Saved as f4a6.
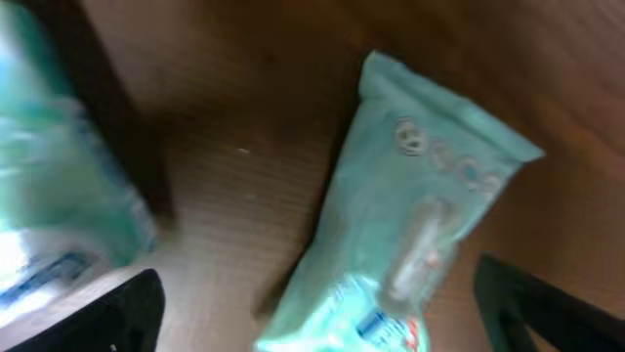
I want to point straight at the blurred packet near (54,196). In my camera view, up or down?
Up
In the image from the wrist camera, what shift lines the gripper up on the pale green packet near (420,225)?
Right 1.6 inches, up 0.2 inches
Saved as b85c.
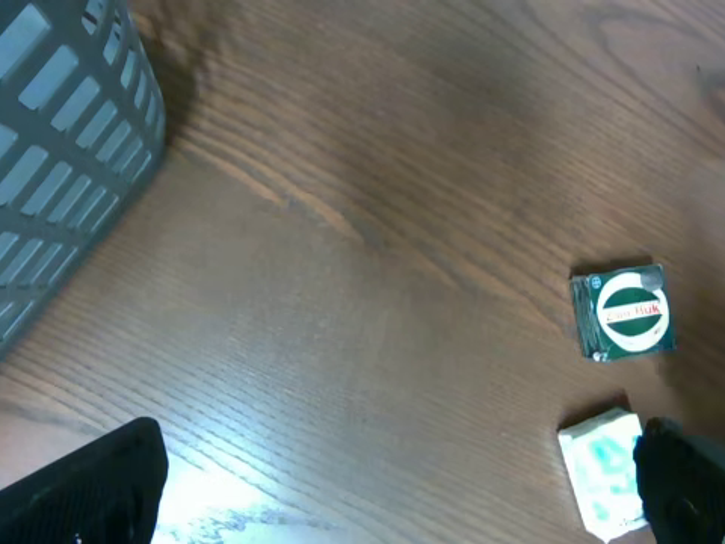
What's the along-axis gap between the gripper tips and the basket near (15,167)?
Approximately 4.3 inches
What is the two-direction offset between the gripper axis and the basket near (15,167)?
Left 5.6 inches, up 1.1 inches
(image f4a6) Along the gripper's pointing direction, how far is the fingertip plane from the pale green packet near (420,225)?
Approximately 1.1 inches
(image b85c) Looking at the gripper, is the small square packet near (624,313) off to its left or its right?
Right
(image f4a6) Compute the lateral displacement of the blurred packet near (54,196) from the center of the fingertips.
Left 2.6 inches
